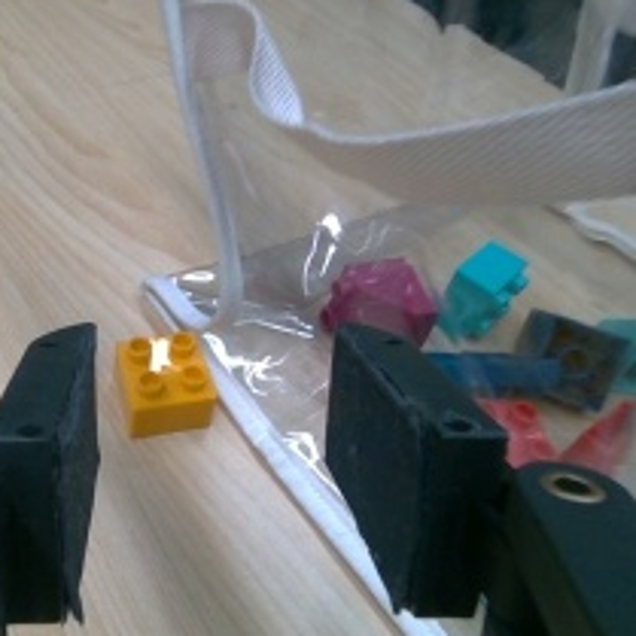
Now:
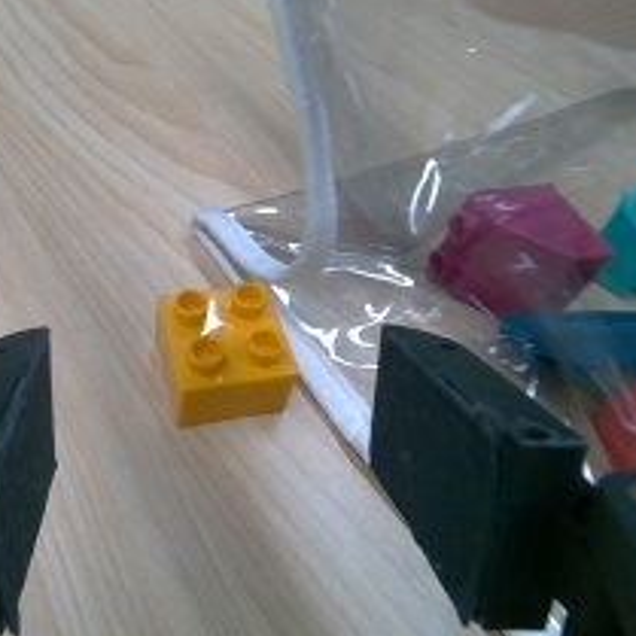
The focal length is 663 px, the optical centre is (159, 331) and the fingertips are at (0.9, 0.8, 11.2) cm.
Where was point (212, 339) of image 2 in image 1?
[156, 373]
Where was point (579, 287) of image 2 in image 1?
[427, 334]
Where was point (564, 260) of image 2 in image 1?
[415, 314]
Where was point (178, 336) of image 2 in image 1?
[130, 371]
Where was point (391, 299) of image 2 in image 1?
[291, 345]
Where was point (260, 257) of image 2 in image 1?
[191, 312]
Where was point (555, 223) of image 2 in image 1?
[407, 287]
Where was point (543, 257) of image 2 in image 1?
[399, 312]
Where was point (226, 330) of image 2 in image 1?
[166, 366]
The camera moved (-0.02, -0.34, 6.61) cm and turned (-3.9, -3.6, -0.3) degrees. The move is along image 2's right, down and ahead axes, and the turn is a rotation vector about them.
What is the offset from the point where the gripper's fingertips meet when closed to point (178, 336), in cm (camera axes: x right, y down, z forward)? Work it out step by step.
Match in image 1: (130, 371)
Lens distortion: small, but the point shifts too little to triangulate reliably
Depth by eye ≈ 17.6 cm
Right of the camera = (x - centre x) * depth / focal length = (178 - 159) * 17.6 / 663 = 0.5 cm
Down from the camera = (y - centre y) * depth / focal length = (336 - 331) * 17.6 / 663 = 0.1 cm
Offset = (right, down, depth) - fingertips = (0.5, 0.1, 17.6) - (0.9, 0.8, 11.2) = (-0.4, -0.7, 6.4) cm
Between the fingers? no
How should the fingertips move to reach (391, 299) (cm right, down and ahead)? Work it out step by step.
Match in image 1: (291, 345)
Lens distortion: small
Corrected for the turn = (291, 345) rotated by (3.9, 3.6, 0.3) degrees = (335, 301)
Parallax in x = 335 - 391 = -56 px
Pixels from centre = 335 - 159 = 176 px
Depth = (focal length * move right - pixels from centre * move ahead) / parallax = (663 * (-0.02) - 176 * 6.61) / (-56) = (-13.26 - 1163.36) / (-56) = -1176.62 / (-56) = 21.0 cm
Right of the camera = (x - centre x) * depth / focal length = (391 - 159) * 21.0 / 663 = 7.3 cm
Down from the camera = (y - centre y) * depth / focal length = (299 - 331) * 21.0 / 663 = -1.0 cm
Offset = (right, down, depth) - fingertips = (7.3, -1.0, 21.0) - (0.9, 0.8, 11.2) = (6.4, -1.8, 9.8) cm
Between the fingers? no
